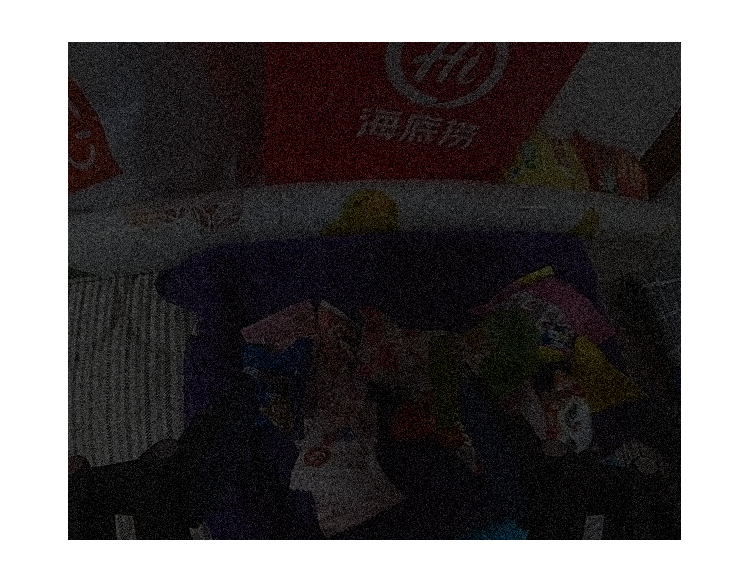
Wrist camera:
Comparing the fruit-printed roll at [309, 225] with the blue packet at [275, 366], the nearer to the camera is the blue packet.
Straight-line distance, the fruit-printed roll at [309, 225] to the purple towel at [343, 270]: 42 mm.
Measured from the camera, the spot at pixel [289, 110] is 202 mm away.
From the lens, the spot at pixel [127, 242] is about 180 mm away.
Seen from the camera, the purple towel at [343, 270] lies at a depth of 245 mm.
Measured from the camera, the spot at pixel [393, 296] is 261 mm away.
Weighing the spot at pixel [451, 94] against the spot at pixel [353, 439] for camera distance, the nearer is the spot at pixel [353, 439].
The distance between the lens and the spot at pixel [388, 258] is 255 mm.
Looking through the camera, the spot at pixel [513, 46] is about 175 mm away.
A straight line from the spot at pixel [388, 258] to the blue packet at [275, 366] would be 120 mm long.
